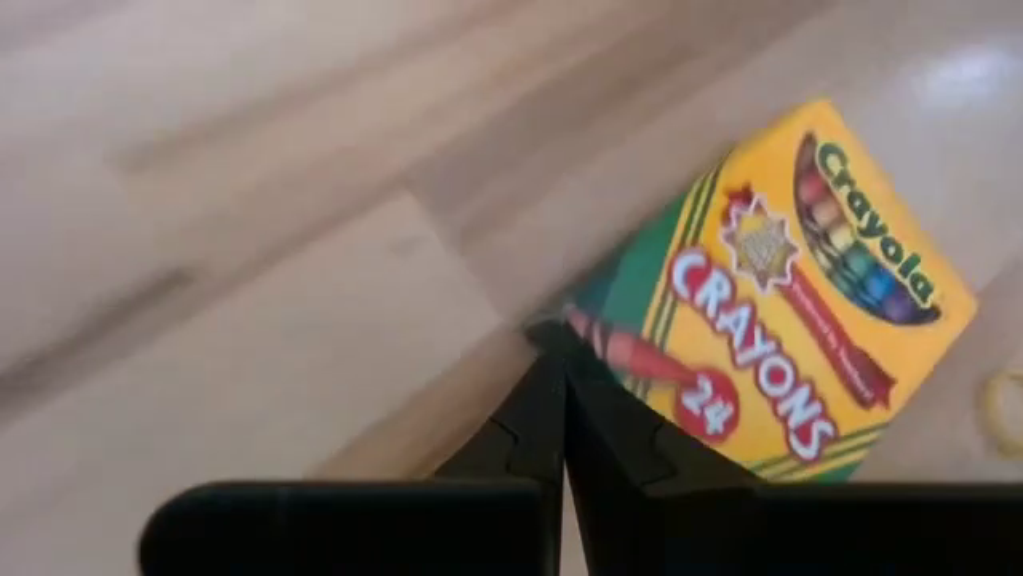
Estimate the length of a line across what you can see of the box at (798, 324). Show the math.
Actual size ~ 7.1 cm
Endpoints: (682, 195), (886, 422)
Apparent size = sqrt((886 - 682)**2 + (422 - 195)**2) = 305 px
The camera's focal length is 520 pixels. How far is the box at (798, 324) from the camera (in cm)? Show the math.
Distance = focal length * actual size / apparent size = 520 * 7.1 / 305 = 12.1 cm
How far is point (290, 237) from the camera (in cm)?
11.7
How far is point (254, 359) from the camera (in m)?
0.111
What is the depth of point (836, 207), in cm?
12.7
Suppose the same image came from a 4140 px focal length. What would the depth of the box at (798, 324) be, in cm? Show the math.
Distance = focal length * actual size / apparent size = 4140 * 7.1 / 305 = 96.4 cm
